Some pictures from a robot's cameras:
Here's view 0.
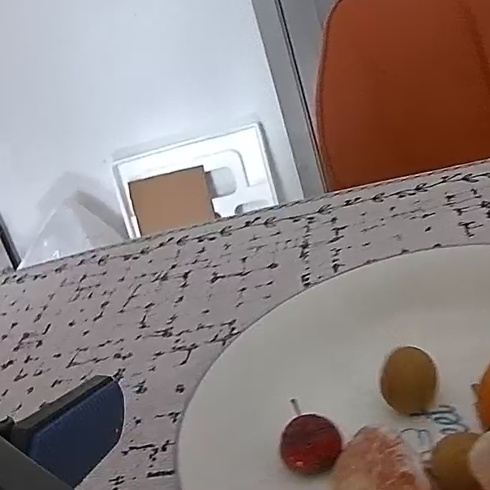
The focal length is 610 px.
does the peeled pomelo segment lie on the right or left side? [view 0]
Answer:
right
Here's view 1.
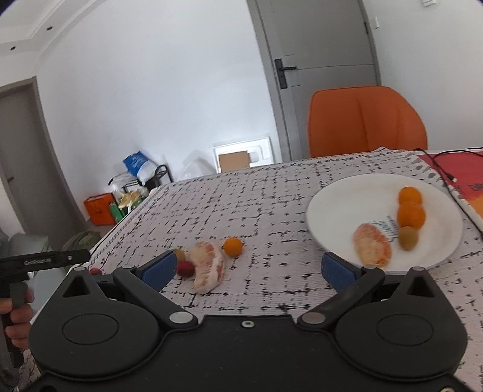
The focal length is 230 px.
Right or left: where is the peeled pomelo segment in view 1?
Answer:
right
